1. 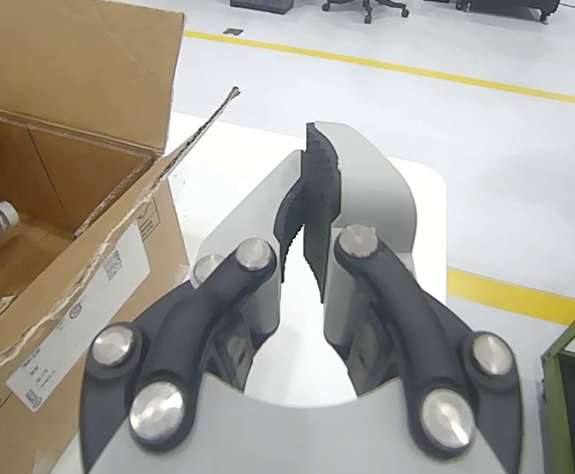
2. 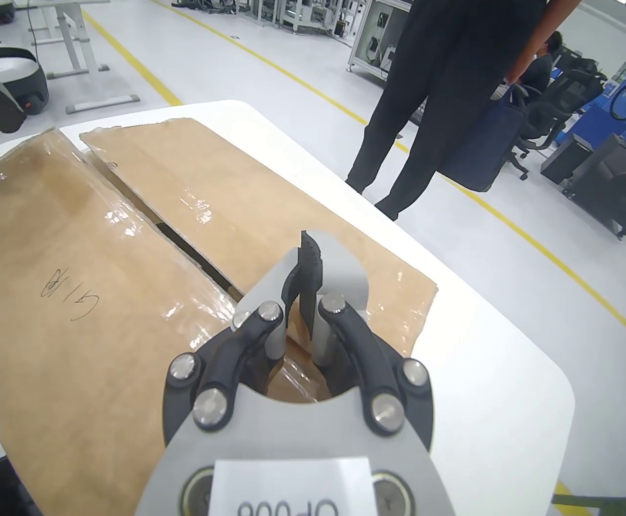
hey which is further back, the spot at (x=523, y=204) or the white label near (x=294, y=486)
The spot at (x=523, y=204).
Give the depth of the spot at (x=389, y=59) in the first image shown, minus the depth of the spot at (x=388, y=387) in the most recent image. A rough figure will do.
2.0 m.
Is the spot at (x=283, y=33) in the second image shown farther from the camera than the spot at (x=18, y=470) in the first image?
Yes.
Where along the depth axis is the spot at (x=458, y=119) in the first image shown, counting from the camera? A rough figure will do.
~1.7 m.
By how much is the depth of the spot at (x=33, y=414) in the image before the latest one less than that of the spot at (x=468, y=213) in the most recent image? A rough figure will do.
1.3 m.
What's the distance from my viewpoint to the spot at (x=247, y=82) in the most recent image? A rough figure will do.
~2.1 m.
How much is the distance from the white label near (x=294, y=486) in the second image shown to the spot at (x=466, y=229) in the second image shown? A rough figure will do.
~1.8 m.
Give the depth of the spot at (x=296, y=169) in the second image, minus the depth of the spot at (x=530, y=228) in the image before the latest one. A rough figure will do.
-0.8 m.
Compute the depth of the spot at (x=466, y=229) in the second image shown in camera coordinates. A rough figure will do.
~1.5 m.
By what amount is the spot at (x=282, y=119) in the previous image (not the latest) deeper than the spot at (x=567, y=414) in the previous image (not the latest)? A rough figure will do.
~0.9 m.
